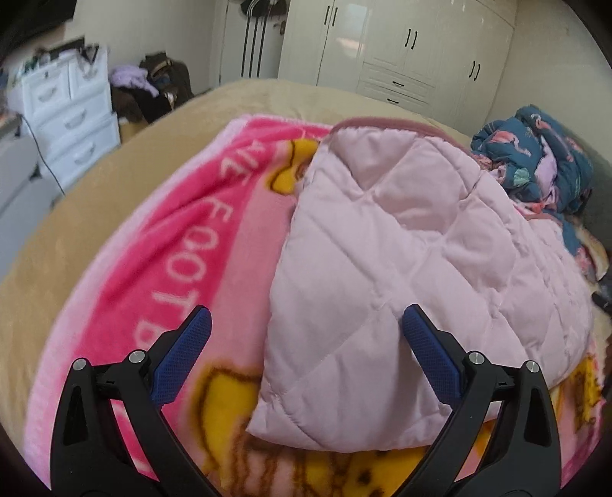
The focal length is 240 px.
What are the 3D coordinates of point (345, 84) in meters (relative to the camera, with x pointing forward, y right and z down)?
(1.950, 0.403, -1.593)

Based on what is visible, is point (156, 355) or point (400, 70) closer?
point (156, 355)

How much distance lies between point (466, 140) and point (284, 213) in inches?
58.45

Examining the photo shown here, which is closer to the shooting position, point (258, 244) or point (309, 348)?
point (309, 348)

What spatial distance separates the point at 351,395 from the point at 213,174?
29.6 centimetres

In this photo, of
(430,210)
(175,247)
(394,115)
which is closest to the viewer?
(430,210)

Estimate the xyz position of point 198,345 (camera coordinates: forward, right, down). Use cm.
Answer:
(9.3, -4.9, 4.7)

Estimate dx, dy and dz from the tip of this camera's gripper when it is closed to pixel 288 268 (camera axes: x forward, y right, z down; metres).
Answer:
(0.006, -0.010, -0.020)

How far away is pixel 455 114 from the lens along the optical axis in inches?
77.05

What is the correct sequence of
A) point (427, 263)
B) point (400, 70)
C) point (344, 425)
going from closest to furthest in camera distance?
point (344, 425) < point (427, 263) < point (400, 70)

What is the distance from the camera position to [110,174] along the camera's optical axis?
312mm

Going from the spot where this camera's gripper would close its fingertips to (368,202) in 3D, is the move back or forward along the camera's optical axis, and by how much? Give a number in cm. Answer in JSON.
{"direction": "forward", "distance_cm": 5.1}

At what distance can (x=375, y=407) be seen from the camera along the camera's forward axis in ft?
0.299

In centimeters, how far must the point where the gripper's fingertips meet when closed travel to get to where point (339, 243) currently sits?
4.4

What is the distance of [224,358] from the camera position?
162mm

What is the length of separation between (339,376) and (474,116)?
3049 mm

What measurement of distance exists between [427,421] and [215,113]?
28.91 inches

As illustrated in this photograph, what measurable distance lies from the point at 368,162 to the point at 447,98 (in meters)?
2.679

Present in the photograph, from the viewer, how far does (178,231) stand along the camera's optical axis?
233 mm

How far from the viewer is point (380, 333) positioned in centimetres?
11.0

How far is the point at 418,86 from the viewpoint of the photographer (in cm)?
184.2

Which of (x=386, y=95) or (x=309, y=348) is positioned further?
(x=386, y=95)

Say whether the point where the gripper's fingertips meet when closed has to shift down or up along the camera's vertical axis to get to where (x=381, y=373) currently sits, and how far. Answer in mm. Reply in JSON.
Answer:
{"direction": "down", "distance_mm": 30}

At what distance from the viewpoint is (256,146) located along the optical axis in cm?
34.1

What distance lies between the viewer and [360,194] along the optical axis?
18.6 cm

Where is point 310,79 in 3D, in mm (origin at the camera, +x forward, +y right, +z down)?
(1935, 47, -1630)

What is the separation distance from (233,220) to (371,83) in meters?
2.393
